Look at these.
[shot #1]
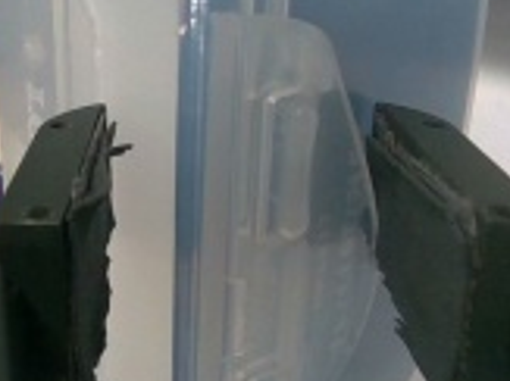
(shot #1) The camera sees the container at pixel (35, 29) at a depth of 6.0 in.
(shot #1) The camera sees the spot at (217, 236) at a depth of 3.5 in.
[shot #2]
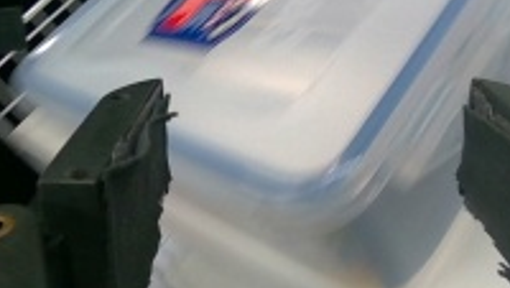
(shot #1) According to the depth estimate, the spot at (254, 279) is 3.6 in from the camera.
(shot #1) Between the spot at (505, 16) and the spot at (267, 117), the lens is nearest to the spot at (267, 117).
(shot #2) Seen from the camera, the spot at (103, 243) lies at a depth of 3.0 in.
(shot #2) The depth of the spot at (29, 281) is 2.5 in.
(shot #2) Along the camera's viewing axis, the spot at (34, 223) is 2.8 in out.
